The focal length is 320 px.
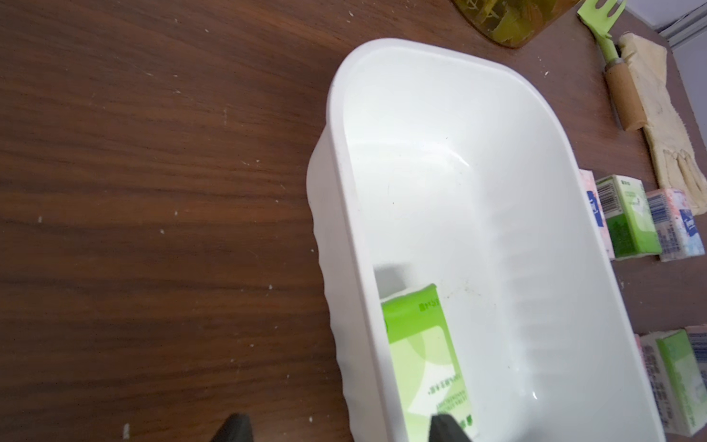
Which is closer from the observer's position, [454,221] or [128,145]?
[128,145]

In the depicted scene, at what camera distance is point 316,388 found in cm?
15.7

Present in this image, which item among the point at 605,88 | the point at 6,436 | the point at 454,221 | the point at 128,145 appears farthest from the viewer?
the point at 605,88

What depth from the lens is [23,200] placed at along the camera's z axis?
0.413ft

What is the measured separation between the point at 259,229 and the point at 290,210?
2.0cm

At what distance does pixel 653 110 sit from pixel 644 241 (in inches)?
10.47

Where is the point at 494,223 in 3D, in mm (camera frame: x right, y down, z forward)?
(101, 3, 232)

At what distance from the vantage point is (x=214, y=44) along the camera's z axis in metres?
0.184

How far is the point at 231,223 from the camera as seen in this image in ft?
0.527

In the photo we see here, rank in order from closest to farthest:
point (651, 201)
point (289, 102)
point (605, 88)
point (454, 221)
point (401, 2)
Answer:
point (289, 102)
point (454, 221)
point (401, 2)
point (651, 201)
point (605, 88)

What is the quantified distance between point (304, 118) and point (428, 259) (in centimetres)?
11.4

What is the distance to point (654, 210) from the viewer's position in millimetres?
372

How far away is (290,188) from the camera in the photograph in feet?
0.592

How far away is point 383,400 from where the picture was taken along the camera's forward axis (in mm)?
107

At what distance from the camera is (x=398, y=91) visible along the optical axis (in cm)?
18.6

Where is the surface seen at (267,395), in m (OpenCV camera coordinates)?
(-0.040, 0.077, 0.146)

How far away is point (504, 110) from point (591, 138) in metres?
0.245

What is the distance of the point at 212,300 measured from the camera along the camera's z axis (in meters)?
0.147

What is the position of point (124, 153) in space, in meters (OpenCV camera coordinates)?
(-0.105, -0.028, 0.148)

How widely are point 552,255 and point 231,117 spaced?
204 millimetres

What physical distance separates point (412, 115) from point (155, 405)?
7.58 inches

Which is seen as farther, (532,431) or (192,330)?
(532,431)

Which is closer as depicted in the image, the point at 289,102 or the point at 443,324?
the point at 443,324
